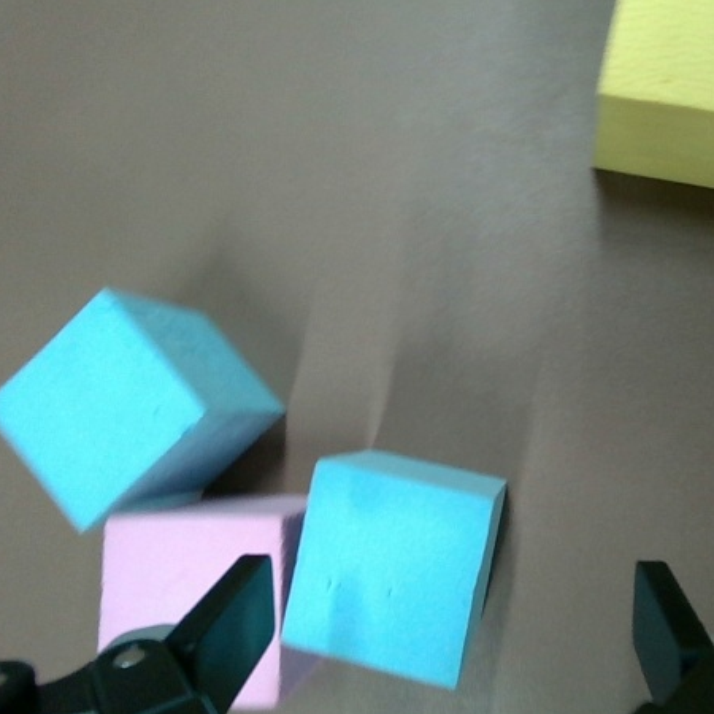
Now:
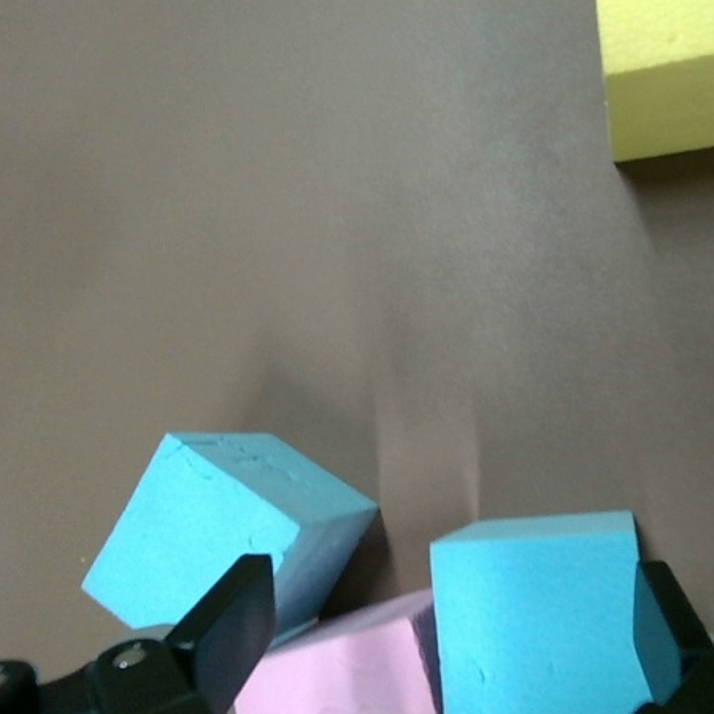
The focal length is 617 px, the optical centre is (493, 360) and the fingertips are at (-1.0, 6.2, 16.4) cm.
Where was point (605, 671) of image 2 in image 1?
[433, 607]
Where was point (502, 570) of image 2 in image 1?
[373, 500]
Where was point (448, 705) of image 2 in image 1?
[292, 598]
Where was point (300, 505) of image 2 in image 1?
[211, 392]
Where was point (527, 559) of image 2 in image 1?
[398, 497]
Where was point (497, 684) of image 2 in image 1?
[339, 593]
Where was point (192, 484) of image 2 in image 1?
[113, 346]
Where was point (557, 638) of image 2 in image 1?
[402, 570]
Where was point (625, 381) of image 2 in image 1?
[538, 367]
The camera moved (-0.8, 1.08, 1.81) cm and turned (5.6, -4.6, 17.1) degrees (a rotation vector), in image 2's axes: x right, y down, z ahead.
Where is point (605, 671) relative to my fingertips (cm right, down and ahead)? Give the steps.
Match in image 1: (433, 607)
Lens distortion: small
Without the rotation = (433, 607) rotated by (-5.6, 4.6, -17.1) degrees = (568, 679)
Shift in x = 568 − 605 = -37 px
Pixels from centre = 568 − 493 = 75 px
Depth = (focal length × move right − pixels from centre × move ahead) / shift = (617 × (-0.8) − 75 × 1.81) / (-37) = (-493.6 − 135.75) / (-37) = -629.35 / (-37) = 17.0 cm
Right of the camera = (x − centre x) × depth / focal length = (605 − 493) × 17.0 / 617 = 3.1 cm
Down from the camera = (y − centre y) × depth / focal length = (671 − 360) × 17.0 / 617 = 8.6 cm
Offset = (right, down, depth) − fingertips = (3.1, 8.6, 17.0) − (-1.0, 6.2, 16.4) = (4.1, 2.4, 0.6) cm
Between the fingers? no
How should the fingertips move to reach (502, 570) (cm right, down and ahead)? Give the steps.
Match in image 1: (373, 500)
Lens distortion: small
Without the rotation = (373, 500) rotated by (-5.6, 4.6, -17.1) degrees = (476, 585)
Shift in x = 476 − 502 = -26 px
Pixels from centre = 476 − 493 = -17 px
Depth = (focal length × move right − pixels from centre × move ahead) / shift = (617 × (-0.8) − (-17) × 1.81) / (-26) = (-493.6 − (-30.77)) / (-26) = -462.83 / (-26) = 17.8 cm
Right of the camera = (x − centre x) × depth / focal length = (502 − 493) × 17.8 / 617 = 0.3 cm
Down from the camera = (y − centre y) × depth / focal length = (570 − 360) × 17.8 / 617 = 6.1 cm
Offset = (right, down, depth) − fingertips = (0.3, 6.1, 17.8) − (-1.0, 6.2, 16.4) = (1.3, -0.1, 1.4) cm
Between the fingers? maybe
